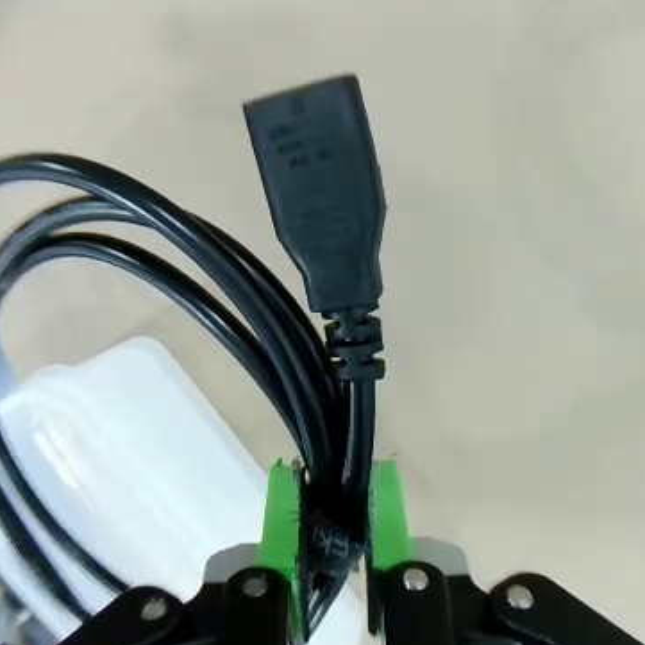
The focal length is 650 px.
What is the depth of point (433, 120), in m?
0.332
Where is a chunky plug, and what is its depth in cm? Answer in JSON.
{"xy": [322, 202], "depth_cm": 12.5}
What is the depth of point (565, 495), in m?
0.408
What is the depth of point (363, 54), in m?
0.326
